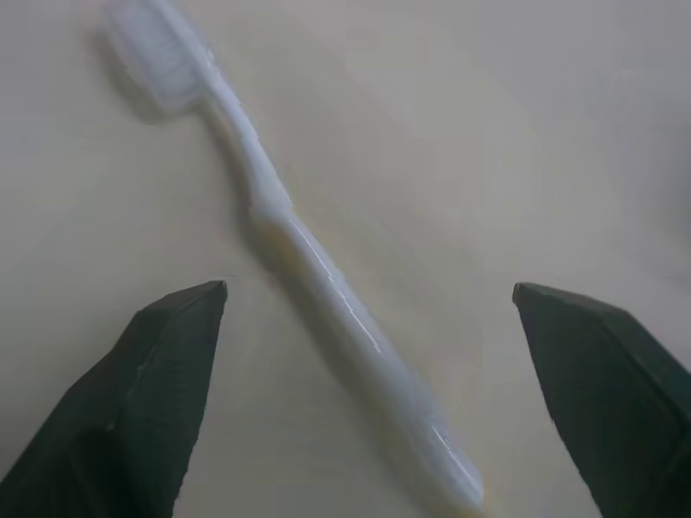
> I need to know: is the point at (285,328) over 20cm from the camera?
No
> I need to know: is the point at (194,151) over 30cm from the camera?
No
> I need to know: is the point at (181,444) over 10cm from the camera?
No
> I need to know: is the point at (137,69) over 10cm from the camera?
Yes
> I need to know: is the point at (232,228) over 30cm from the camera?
No
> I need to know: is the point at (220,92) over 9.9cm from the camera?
Yes
